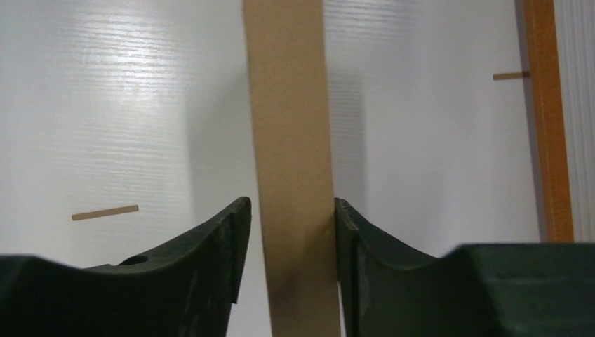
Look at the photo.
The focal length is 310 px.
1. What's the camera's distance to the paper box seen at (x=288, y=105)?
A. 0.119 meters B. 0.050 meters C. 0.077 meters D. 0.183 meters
A
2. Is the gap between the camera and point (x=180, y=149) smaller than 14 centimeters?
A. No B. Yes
A
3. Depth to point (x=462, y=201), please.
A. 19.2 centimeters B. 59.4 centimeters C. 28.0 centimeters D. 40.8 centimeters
C
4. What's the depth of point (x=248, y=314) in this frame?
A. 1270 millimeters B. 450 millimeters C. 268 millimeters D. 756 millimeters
C
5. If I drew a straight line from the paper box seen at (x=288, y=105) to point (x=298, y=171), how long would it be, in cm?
2.6 centimeters.
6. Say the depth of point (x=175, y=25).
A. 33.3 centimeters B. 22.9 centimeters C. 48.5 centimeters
B
